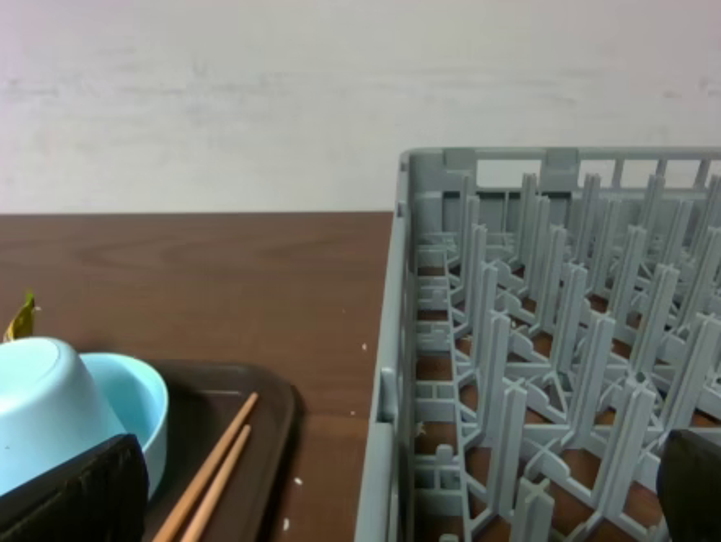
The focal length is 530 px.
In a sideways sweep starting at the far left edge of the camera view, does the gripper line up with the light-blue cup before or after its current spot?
before
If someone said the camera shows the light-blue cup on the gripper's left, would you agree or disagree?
agree
